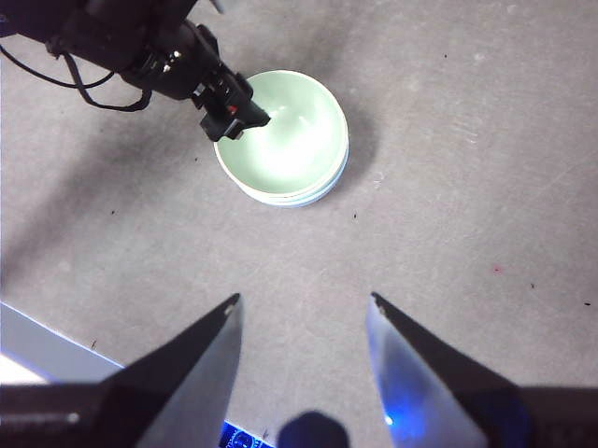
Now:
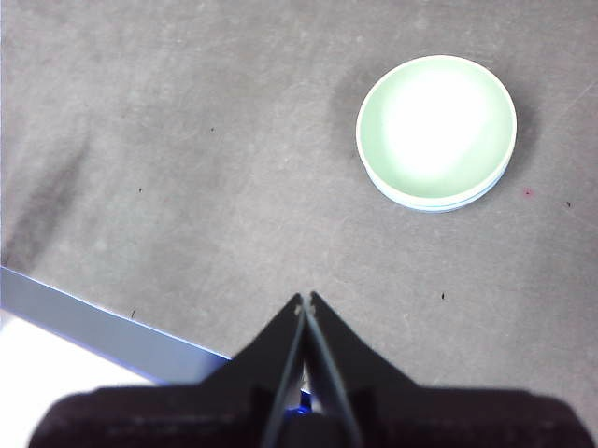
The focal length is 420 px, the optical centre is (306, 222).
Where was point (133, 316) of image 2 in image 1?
[93, 347]
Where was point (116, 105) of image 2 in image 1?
[94, 118]
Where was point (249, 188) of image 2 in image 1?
[229, 226]
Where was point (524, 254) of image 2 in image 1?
[487, 328]
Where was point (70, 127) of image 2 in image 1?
[42, 133]
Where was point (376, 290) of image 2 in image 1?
[345, 348]
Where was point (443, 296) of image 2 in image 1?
hidden
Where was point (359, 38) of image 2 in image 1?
[353, 90]
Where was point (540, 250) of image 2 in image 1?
[502, 326]
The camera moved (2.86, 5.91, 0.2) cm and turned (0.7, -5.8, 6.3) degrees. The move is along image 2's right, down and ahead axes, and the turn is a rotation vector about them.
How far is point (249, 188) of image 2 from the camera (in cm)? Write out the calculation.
Match in image 1: (229, 226)
Lens distortion: small
Corrected for the turn = (229, 226) rotated by (-0.7, 5.8, -6.3) degrees = (273, 237)
Shift in y = 237 − 188 = 49 px
Pixels from centre = 237 − 222 = 15 px
Depth = (focal length × move down − pixels from centre × move ahead) / shift = (420 × 5.91 − 15 × 0.2) / 49 = (2482.2 − 3) / 49 = 2479.2 / 49 = 50.6 cm
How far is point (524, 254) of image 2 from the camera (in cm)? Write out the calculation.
Match in image 1: (487, 328)
Lens distortion: small
Corrected for the turn = (487, 328) rotated by (-0.7, 5.8, -6.3) degrees = (552, 315)
Shift in y = 315 − 254 = 61 px
Pixels from centre = 315 − 222 = 93 px
Depth = (focal length × move down − pixels from centre × move ahead) / shift = (420 × 5.91 − 93 × 0.2) / 61 = (2482.2 − 18.6) / 61 = 2463.6 / 61 = 40.4 cm
